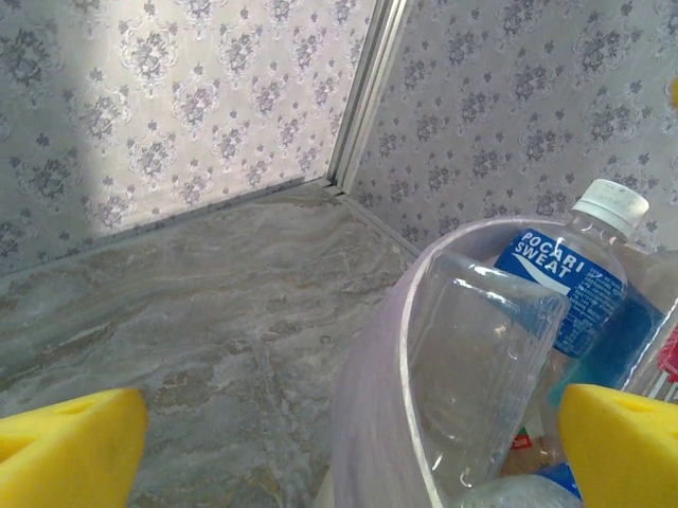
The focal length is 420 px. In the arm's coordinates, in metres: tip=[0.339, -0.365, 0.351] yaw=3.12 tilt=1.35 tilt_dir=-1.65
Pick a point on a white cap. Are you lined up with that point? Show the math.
White cap: at (608, 201)
Going straight down, the gripper lands: below the image
Gap right in the image ≈ 0.134 m
Gap up in the image ≈ 0.133 m
Image right, in the arm's axes = (cos(yaw), sin(yaw)) = (cos(3.12), sin(3.12)) = (-1.000, 0.022)
Image up, in the arm's axes = (-sin(yaw), cos(yaw)) = (-0.022, -1.000)
Move = gap right × image right + gap up × image up = 0.134 × (-1.000, 0.022) + 0.133 × (-0.022, -1.000) = (-0.137, -0.130) m
Target = tip + move = (0.339, -0.365) + (-0.137, -0.130) = (0.202, -0.495) m
Length of the move = √((-0.137)² + (-0.130)²) = 0.189 m
Lined up (within 0.02 m)? 0.189 ≥ 0.02, so no
